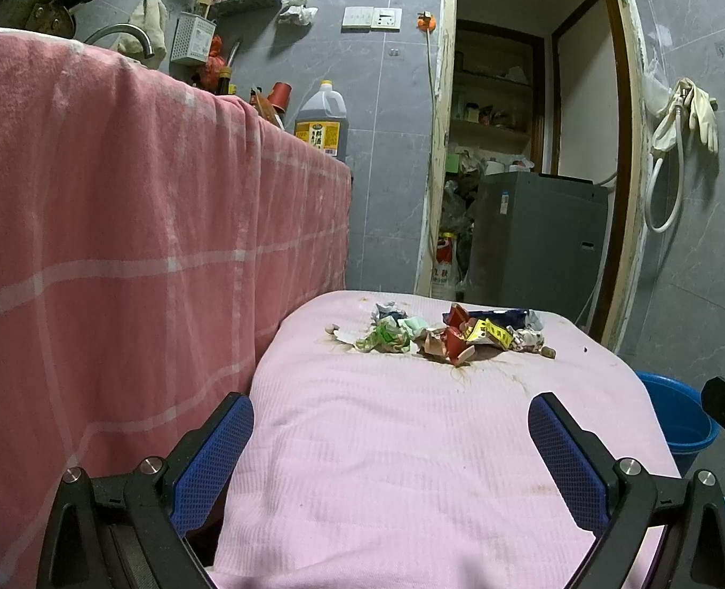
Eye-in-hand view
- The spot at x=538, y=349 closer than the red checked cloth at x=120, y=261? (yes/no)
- no
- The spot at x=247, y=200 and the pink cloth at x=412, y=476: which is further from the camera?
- the spot at x=247, y=200
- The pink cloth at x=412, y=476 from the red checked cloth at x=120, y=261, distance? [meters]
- approx. 0.221 meters
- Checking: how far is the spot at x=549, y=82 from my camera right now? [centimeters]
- approx. 161.6 centimeters
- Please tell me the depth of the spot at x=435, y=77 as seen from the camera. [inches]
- approx. 30.1 inches
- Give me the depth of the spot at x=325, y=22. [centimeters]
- approx. 73.5 centimeters
